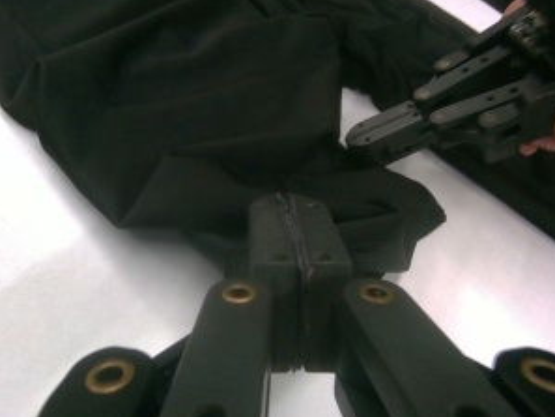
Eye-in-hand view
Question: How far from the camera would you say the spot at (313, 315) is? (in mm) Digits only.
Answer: 79

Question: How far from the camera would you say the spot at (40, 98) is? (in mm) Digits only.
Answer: 168

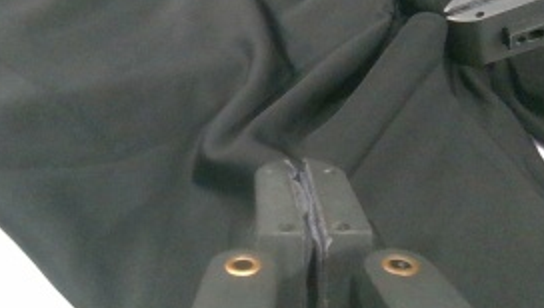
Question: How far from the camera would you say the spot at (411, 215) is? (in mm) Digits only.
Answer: 154

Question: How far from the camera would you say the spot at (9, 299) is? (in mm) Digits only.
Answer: 109

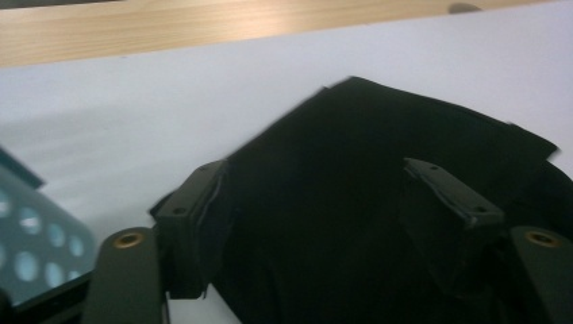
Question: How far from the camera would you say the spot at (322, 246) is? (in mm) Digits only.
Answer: 157

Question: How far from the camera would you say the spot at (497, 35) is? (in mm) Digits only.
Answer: 272

